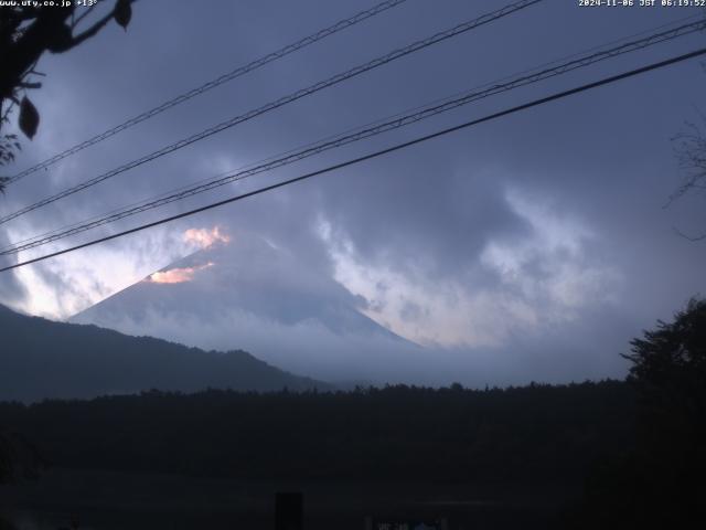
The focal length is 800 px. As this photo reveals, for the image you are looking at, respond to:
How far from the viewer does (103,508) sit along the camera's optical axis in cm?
5284

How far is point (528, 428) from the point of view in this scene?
255 ft

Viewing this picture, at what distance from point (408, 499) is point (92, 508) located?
21.8 m

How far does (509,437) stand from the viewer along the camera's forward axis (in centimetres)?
7706

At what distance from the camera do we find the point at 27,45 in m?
4.05

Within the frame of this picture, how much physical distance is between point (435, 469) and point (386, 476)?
4.82 metres

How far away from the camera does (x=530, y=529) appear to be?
39.7 m

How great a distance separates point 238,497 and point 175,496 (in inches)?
205

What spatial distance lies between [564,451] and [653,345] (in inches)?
1633

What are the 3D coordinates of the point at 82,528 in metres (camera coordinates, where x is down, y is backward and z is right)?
(13.30, -40.69, -13.69)

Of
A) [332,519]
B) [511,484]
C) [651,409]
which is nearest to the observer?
[651,409]

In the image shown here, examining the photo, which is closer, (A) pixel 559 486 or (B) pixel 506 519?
(B) pixel 506 519

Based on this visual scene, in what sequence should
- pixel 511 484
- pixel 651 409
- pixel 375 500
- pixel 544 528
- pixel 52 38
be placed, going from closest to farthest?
pixel 52 38
pixel 651 409
pixel 544 528
pixel 375 500
pixel 511 484

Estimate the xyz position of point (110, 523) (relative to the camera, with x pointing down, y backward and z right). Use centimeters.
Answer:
(1401, -4359, -1312)

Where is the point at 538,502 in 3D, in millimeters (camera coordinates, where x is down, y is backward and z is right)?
(16071, -54406, 12566)

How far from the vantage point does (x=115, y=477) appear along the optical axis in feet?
258

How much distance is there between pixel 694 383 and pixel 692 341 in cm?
362

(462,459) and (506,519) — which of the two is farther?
(462,459)

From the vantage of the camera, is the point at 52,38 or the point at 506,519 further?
the point at 506,519

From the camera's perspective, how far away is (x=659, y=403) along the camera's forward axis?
30078mm

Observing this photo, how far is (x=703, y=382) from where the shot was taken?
28.3 meters

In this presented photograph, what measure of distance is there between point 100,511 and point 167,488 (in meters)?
19.6

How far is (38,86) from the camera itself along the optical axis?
4.42 meters
